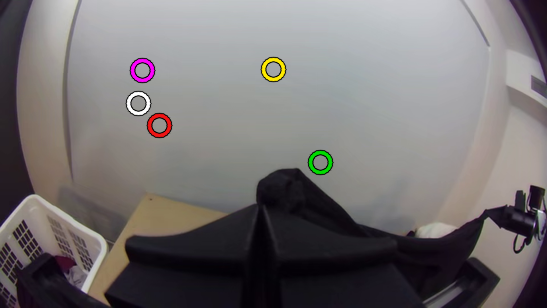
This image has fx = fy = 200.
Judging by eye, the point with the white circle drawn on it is 452 millimetres from the camera.
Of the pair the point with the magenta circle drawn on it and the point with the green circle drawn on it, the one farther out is the point with the green circle drawn on it.
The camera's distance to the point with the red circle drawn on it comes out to 484 millimetres.
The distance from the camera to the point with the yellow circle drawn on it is 450 millimetres.
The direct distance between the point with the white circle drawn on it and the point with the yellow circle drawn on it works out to 371 millimetres.
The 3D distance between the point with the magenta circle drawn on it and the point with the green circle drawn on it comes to 569 millimetres.
